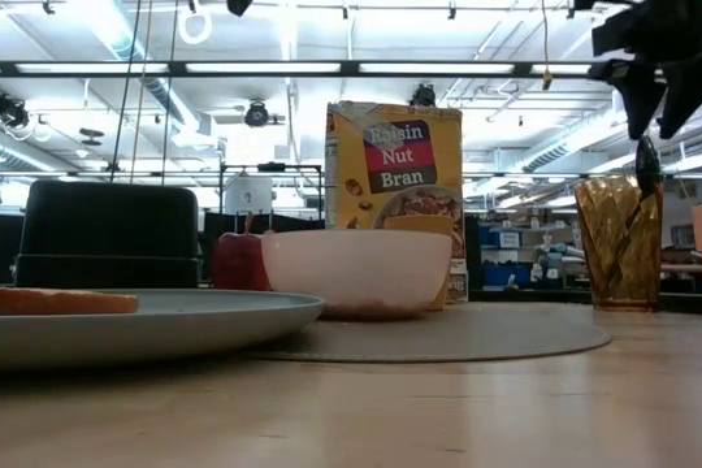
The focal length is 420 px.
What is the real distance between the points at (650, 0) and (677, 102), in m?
0.11
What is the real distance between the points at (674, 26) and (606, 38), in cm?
5.7
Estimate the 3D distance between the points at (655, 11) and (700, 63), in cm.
6.6
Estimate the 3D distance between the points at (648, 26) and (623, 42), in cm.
2.4
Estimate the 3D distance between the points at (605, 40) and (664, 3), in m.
0.05
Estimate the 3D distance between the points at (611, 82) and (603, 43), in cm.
7.2
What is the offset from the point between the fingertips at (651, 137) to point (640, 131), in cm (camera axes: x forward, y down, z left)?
1.7, -1.0, -0.1
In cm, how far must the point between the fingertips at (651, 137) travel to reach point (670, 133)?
2.4
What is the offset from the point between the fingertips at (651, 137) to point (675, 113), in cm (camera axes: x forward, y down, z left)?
-3.3, -1.7, 0.3
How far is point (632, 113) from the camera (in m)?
0.49
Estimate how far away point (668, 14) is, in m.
0.41
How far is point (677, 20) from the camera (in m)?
0.43
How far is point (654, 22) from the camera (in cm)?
41.3
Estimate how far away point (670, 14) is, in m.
0.41
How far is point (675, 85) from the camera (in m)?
0.44
